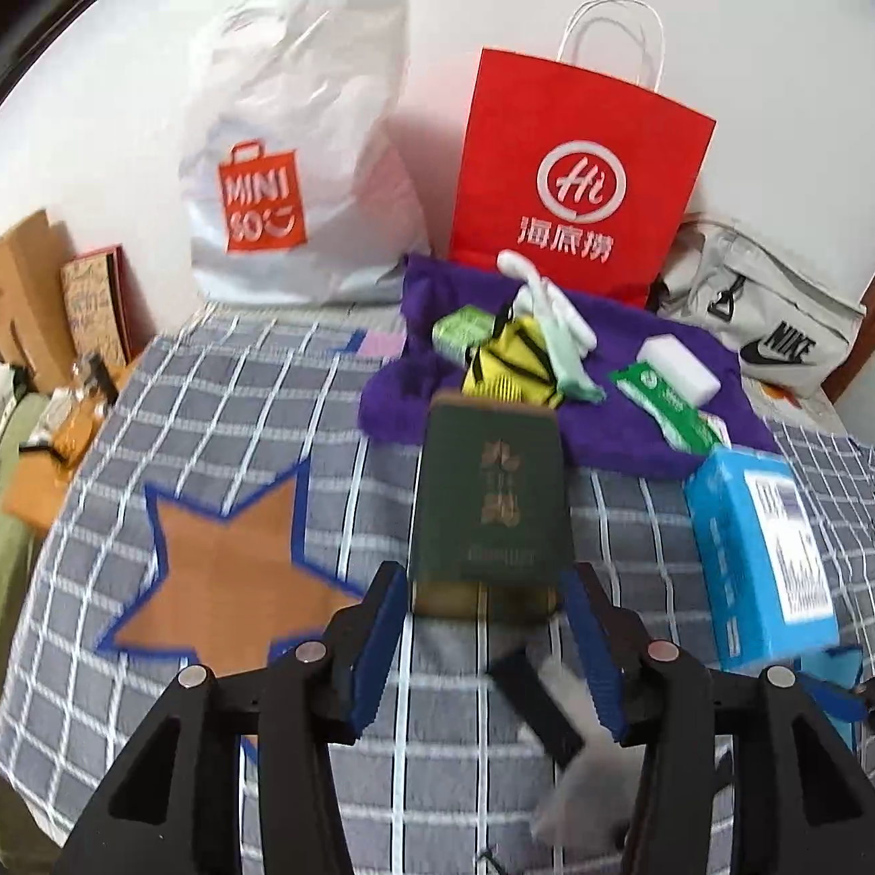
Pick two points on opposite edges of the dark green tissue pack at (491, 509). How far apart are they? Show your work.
Physical size: about 7.6 cm
Edges: (416, 501), (568, 518)
Apparent size = sqrt((568 - 416)^2 + (518 - 501)^2) = 153 px
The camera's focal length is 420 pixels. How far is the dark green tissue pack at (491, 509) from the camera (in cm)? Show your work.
Depth = focal length * physical size / apparent size = 420 * 7.6 / 153 = 20.9 cm
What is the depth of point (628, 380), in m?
0.374
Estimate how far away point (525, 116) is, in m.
0.264
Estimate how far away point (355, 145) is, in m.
0.226
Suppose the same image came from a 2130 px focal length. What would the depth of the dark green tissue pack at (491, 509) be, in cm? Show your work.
Depth = focal length * physical size / apparent size = 2130 * 7.6 / 153 = 105.8 cm
